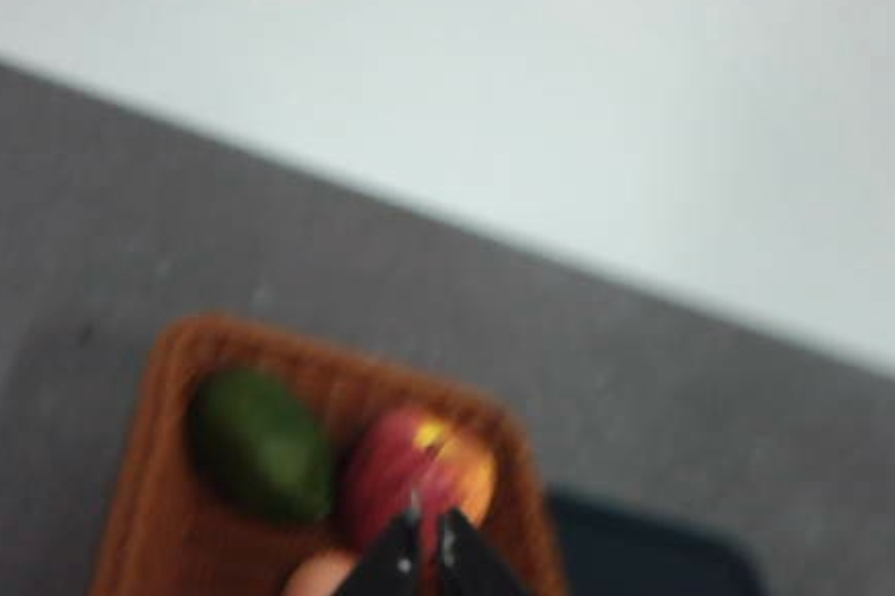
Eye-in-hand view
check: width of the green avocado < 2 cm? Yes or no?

no

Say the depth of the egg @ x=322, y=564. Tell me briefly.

Seen from the camera, the egg @ x=322, y=564 lies at a depth of 39.9 cm.

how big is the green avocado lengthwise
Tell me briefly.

At its longest, the green avocado measures roughly 8.4 cm.

